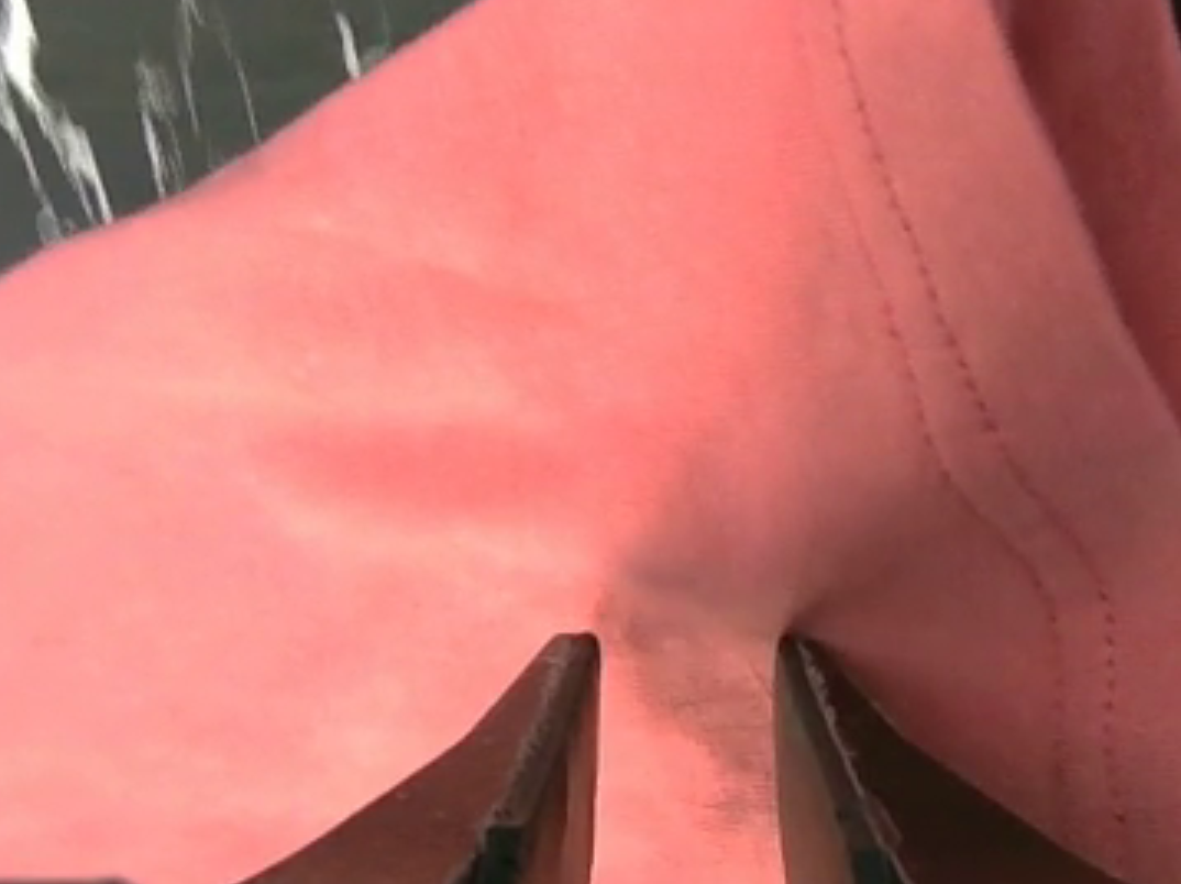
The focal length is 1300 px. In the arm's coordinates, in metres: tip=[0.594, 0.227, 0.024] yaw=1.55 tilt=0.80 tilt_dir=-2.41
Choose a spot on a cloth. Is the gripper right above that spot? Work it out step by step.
Cloth: pixel (763, 282)
Spot straight below the gripper: (693, 657)
Gap right in the image ≈ 0.012 m
Gap up in the image ≈ 0.045 m
Image right, in the arm's axes = (cos(yaw), sin(yaw)) = (cos(1.55), sin(1.55)) = (0.021, 1.000)
Image up, in the arm's axes = (-sin(yaw), cos(yaw)) = (-1.000, 0.021)
Move = gap right × image right + gap up × image up = 0.012 × (0.021, 1.000) + 0.045 × (-1.000, 0.021) = (-0.045, 0.013) m
Goal = tip + move = (0.594, 0.227) + (-0.045, 0.013) = (0.549, 0.240) m
Distance to move = √((-0.045)² + 0.013²) = 0.047 m
Lined up (within 0.02 m)? 0.047 ≥ 0.02, so no
